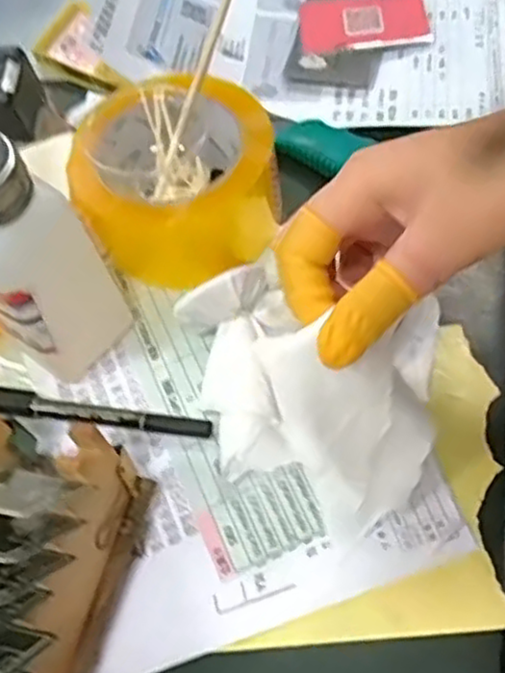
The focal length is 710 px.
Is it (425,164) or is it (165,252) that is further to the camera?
(165,252)

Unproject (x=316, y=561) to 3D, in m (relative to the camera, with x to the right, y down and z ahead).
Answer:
(0.029, 0.102, 0.315)

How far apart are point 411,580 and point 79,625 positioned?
0.142 m

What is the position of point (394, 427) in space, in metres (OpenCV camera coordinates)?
(0.060, 0.038, 0.295)

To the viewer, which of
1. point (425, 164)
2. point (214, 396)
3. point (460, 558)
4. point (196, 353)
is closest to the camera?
point (425, 164)

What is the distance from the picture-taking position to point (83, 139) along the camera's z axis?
1.257 feet

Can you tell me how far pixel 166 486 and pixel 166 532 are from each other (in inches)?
0.89

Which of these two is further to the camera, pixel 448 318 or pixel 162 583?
pixel 448 318

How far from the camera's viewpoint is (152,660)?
0.995 feet

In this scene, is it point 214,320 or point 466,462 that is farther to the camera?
point 214,320

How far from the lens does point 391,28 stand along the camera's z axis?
1.614 ft

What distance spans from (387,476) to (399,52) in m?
0.311

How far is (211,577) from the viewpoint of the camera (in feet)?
1.043

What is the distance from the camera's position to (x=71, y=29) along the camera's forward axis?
533 mm

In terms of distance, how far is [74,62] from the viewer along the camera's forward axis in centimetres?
51.7

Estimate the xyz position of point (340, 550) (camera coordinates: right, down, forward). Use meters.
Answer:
(0.040, 0.097, 0.316)

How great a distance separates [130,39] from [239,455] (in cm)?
28.6

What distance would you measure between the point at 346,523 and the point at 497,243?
0.144 metres

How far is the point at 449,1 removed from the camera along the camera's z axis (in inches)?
19.78

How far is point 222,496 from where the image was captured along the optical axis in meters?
0.339

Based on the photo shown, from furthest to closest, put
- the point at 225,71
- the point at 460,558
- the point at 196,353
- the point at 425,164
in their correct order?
the point at 225,71, the point at 196,353, the point at 460,558, the point at 425,164

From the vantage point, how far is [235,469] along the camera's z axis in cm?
34.1

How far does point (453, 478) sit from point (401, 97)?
0.854ft
